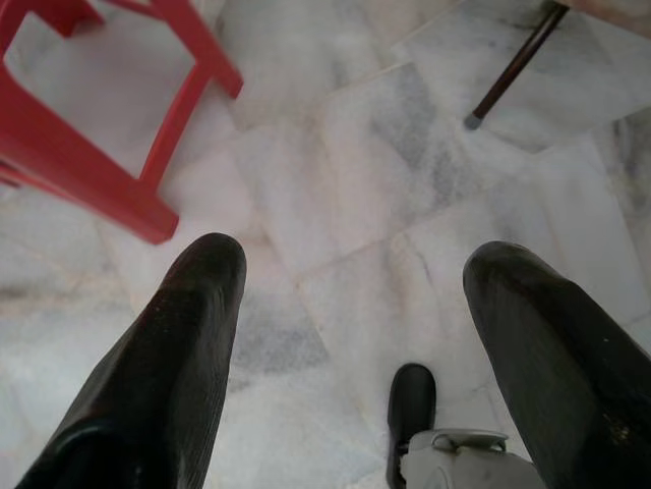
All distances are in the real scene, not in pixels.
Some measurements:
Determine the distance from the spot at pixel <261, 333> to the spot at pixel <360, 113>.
40.2 cm
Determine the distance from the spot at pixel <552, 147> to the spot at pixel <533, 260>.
70.8 cm
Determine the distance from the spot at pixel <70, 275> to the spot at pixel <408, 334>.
56.1 cm
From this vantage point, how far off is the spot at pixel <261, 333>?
64.8 cm
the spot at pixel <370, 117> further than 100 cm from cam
No
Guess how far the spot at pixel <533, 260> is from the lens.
8.9 cm
